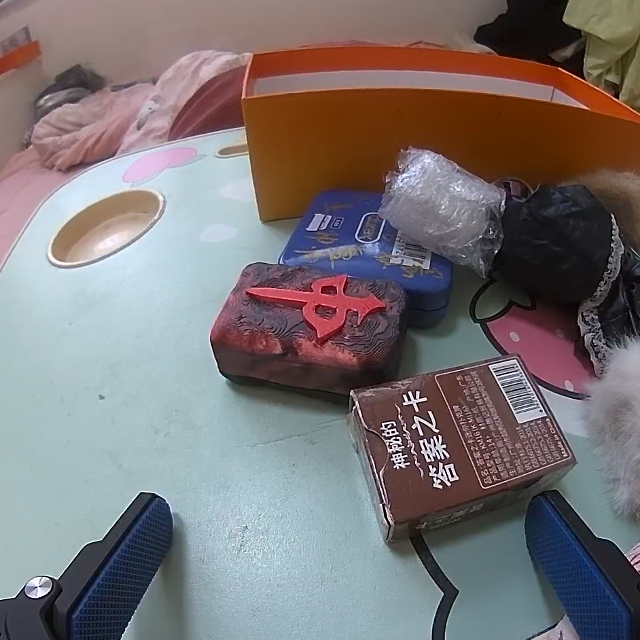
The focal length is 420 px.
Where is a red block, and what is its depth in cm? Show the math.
Position in the image: (308, 329)
Opposite edges: (216, 316), (402, 345)
Span in the image = sqrt((402 - 216)^2 + (345 - 316)^2) = 188 px
Physical span: about 5.8 cm
Distance = focal length * physical span / span in the image = 420 * 5.8 / 188 = 13.0 cm
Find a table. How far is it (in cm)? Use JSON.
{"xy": [91, 390], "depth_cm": 14.1}
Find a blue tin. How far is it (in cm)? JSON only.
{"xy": [363, 254], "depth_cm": 15.0}
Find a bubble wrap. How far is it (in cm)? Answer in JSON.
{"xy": [437, 206], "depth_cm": 13.5}
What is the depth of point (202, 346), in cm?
15.3
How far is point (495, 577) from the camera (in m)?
0.102
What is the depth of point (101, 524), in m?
0.110
